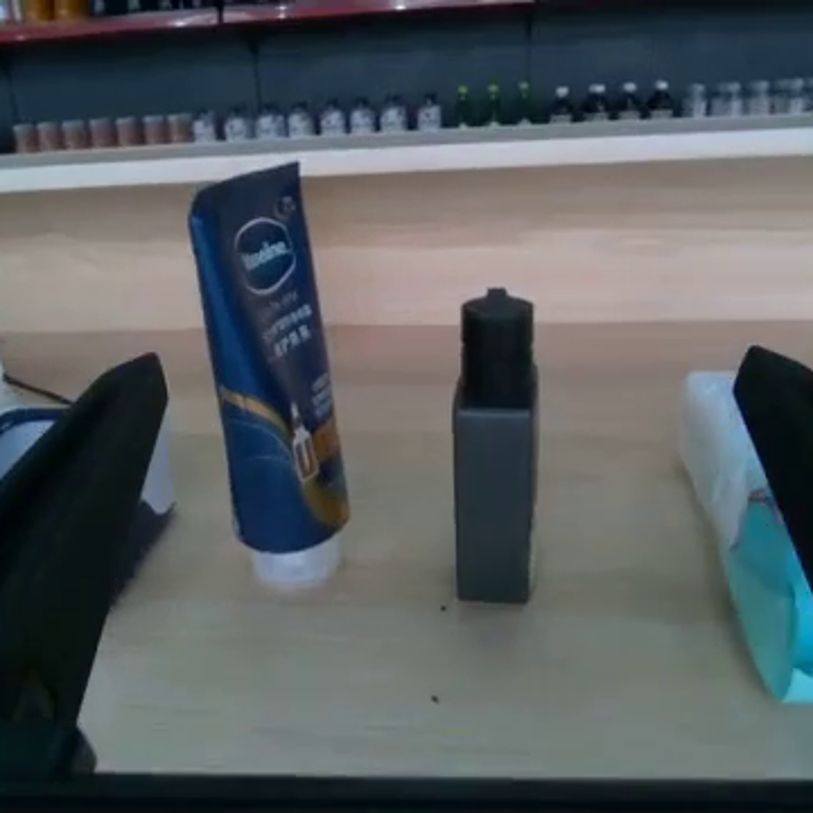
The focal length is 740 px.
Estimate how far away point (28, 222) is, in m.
0.730
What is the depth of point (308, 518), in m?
0.350
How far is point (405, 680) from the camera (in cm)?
36.1
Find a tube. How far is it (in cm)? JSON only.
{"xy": [274, 371], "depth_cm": 31.6}
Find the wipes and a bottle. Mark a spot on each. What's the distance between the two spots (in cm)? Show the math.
Wipes: at (762, 574), depth ~ 33.5 cm
Bottle: at (497, 461), depth ~ 33.9 cm
Difference across the image ~ 13.2 cm
Depth difference = 33.9 - 33.5 = 0.4 cm
Distance = sqrt(difference across the image**2 + depth difference**2) = sqrt(13.2**2 + 0.4**2) = 13.2 cm
